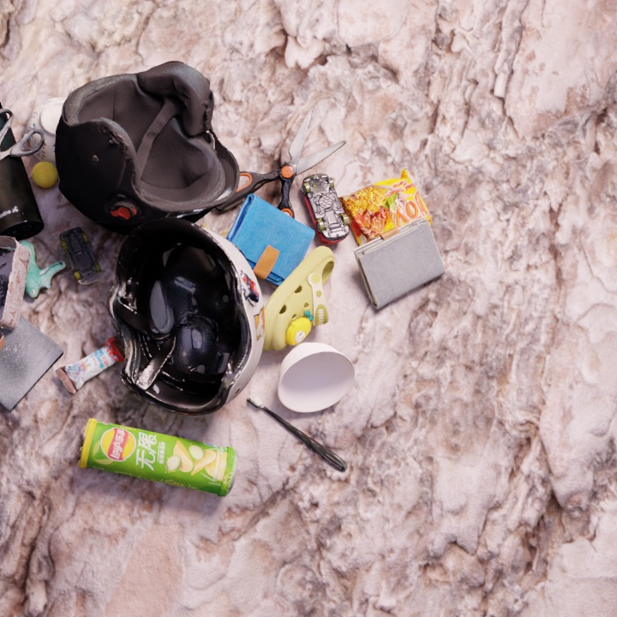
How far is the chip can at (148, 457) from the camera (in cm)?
111.6
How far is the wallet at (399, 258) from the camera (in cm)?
122.6
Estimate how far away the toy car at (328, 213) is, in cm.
124.4
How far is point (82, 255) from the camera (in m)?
1.180
